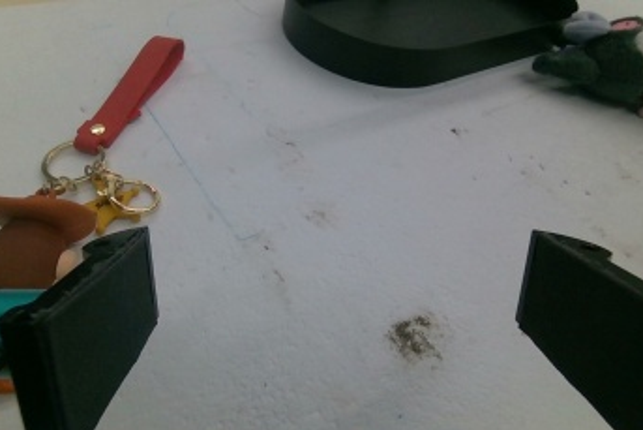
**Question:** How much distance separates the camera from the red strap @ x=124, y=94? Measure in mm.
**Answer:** ~235 mm.

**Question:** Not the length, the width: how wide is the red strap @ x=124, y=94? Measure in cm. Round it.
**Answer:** ~2 cm.

